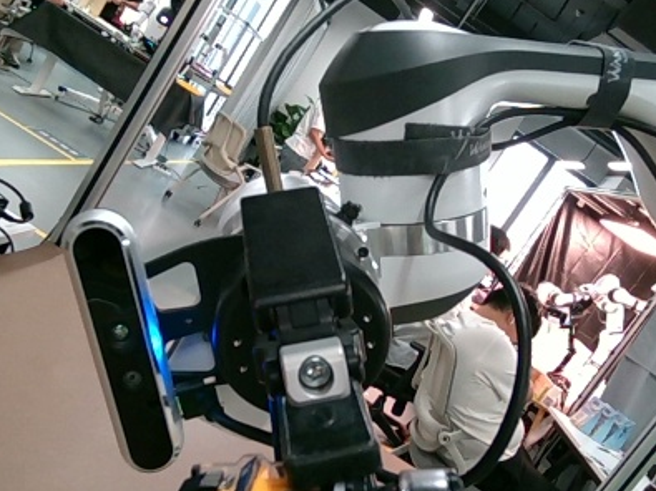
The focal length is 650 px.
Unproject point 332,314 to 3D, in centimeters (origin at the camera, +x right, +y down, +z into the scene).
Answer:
(0.1, 1.8, 16.4)

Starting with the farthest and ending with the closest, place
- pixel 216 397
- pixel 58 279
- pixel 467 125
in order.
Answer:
pixel 58 279 → pixel 467 125 → pixel 216 397

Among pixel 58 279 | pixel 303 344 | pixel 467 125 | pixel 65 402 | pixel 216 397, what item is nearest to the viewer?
pixel 303 344

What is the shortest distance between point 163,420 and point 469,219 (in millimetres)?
209

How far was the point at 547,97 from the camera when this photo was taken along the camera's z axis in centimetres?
35.2

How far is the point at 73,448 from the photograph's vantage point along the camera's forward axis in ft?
2.460

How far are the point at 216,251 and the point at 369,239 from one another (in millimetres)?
137

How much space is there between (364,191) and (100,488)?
0.544m

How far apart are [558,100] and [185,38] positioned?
0.921 metres

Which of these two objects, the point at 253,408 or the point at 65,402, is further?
the point at 65,402

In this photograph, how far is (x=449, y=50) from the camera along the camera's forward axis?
0.335 m

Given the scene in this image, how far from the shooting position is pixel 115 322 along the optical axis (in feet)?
0.663

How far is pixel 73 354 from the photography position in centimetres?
94.9

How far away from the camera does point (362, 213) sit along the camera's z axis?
35.7 cm

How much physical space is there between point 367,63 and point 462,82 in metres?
0.050

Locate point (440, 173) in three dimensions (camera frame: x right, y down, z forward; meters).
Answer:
(0.060, -0.038, 0.343)

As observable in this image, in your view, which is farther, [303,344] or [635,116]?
[635,116]

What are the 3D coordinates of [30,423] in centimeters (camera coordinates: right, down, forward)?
(-34.4, 20.8, 75.0)

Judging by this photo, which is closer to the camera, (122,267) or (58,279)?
(122,267)

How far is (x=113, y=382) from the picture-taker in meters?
0.206

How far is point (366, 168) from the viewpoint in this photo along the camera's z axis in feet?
1.149

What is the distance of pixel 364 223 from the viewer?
0.358 metres
